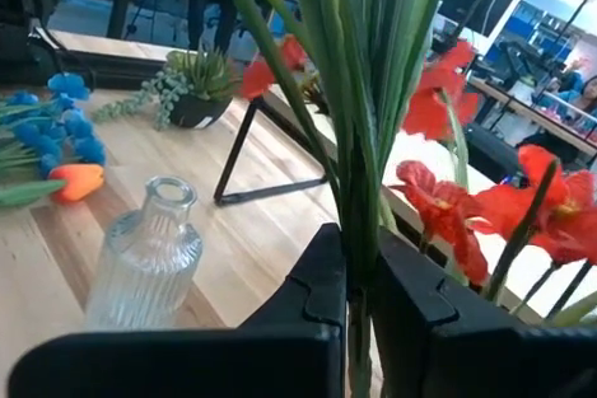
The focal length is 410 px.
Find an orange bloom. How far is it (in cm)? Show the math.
Position in the image: (83, 179)
Edges: (76, 164), (76, 201)
Apparent size = 201 - 164 = 37 px
Physical size ≈ 3.3 cm
Distance = focal length × physical size / apparent size = 410 × 3.3 / 37 = 36.6 cm
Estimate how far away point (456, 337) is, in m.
0.050
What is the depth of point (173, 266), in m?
0.250
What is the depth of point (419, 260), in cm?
8.3
